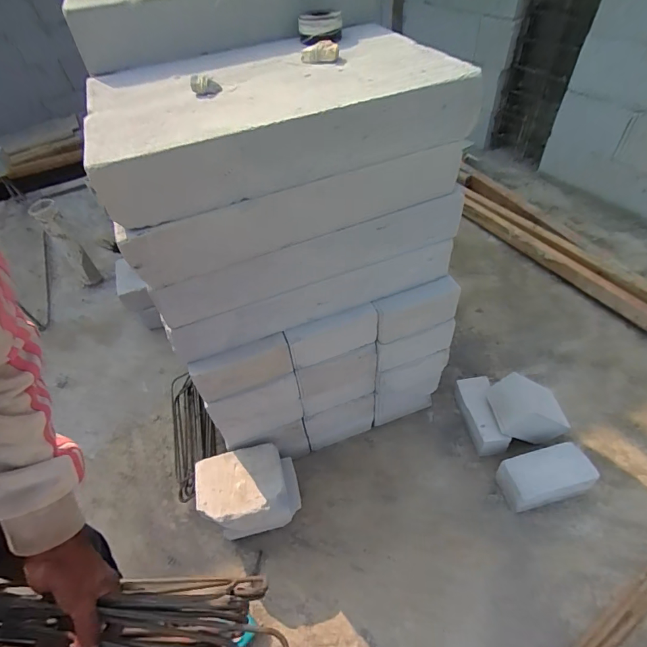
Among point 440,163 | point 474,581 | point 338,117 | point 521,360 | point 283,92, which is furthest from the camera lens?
point 521,360

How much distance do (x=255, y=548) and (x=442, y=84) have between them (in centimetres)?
108.3

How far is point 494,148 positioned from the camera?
2.389m

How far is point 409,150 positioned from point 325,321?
14.18 inches

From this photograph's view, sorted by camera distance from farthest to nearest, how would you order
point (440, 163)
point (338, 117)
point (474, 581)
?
point (474, 581) > point (440, 163) > point (338, 117)

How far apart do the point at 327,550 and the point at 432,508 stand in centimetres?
29.5

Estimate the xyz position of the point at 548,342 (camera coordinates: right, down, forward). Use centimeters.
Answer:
(79.6, 6.6, 139.0)

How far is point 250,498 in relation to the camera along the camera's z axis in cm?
89.7

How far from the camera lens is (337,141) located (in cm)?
59.3

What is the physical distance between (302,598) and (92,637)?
0.624 m

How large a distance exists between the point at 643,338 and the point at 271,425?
1.338 m

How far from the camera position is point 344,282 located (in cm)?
77.8

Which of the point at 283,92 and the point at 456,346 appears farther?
the point at 456,346

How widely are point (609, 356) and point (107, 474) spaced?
1.648 metres

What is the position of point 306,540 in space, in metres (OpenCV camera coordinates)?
(-0.044, 0.557, 1.010)

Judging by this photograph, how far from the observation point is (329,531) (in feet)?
3.353

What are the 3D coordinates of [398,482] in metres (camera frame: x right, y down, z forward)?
(0.208, 0.442, 1.095)

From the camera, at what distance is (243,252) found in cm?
66.1

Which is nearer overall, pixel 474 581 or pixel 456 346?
pixel 474 581

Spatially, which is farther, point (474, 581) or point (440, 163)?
point (474, 581)

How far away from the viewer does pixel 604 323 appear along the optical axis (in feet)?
4.634

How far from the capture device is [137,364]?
147.2 cm

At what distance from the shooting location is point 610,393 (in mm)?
1229
